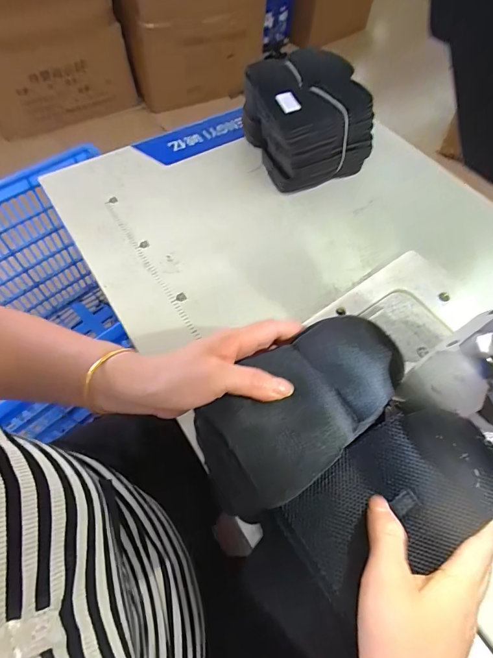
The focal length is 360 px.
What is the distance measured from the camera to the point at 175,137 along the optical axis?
58.5cm

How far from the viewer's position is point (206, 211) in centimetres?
50.1

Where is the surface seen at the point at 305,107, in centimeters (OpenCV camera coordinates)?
(7.6, -28.8, 47.3)

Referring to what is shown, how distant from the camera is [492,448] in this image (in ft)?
0.796

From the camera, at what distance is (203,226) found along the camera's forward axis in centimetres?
48.4

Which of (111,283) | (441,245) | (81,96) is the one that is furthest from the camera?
(81,96)

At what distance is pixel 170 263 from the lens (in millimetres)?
460

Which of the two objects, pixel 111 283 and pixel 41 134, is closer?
pixel 111 283

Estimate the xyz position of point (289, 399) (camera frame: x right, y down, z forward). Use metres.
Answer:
(0.032, 0.053, 0.272)

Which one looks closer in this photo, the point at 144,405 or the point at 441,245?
the point at 144,405

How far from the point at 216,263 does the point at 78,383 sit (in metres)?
0.236

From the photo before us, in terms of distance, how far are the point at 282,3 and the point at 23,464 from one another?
106.19 inches

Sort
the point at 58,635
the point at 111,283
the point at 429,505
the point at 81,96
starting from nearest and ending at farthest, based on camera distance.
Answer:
the point at 58,635
the point at 429,505
the point at 111,283
the point at 81,96

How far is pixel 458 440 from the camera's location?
0.822 feet

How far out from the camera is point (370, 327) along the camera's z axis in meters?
0.289

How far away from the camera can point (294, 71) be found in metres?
0.510

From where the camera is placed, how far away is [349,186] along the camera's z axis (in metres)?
0.537

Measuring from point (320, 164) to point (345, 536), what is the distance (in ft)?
1.489

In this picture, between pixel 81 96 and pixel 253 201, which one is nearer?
pixel 253 201

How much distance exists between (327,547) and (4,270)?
921 mm

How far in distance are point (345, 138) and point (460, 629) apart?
1.686 feet

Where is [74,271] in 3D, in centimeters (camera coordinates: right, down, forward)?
(-47.8, -16.0, 101.4)

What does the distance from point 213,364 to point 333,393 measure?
3.68 inches
